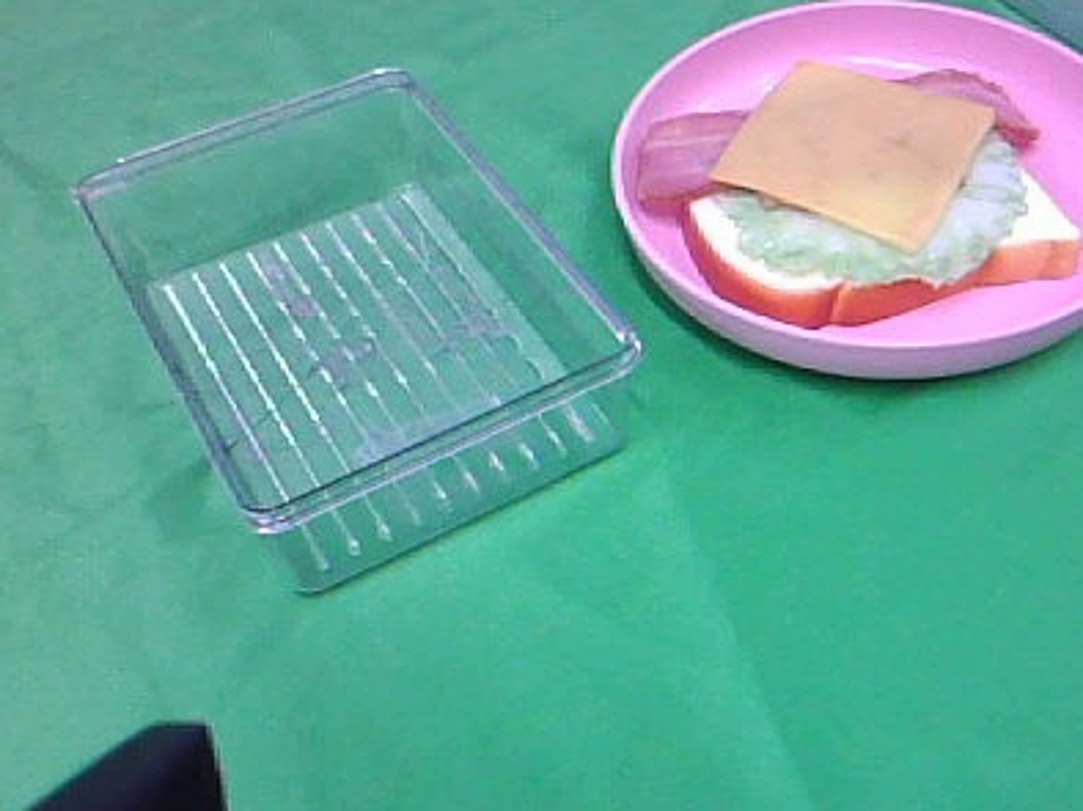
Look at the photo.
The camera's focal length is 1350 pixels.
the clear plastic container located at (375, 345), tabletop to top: 5 centimetres
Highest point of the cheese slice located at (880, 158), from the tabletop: 4 centimetres
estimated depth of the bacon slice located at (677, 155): 53 centimetres
